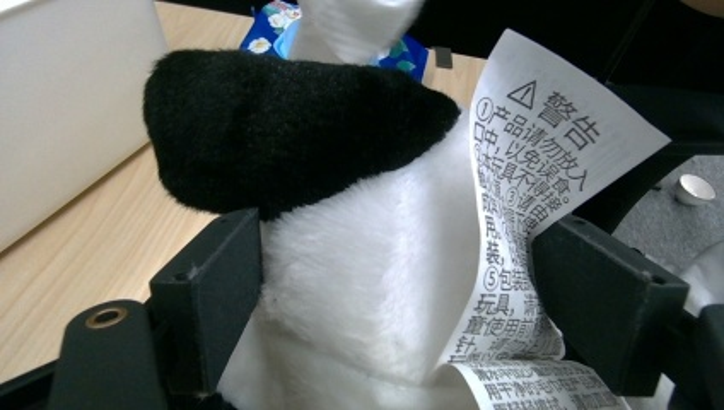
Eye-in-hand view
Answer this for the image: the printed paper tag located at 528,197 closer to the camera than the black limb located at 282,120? Yes
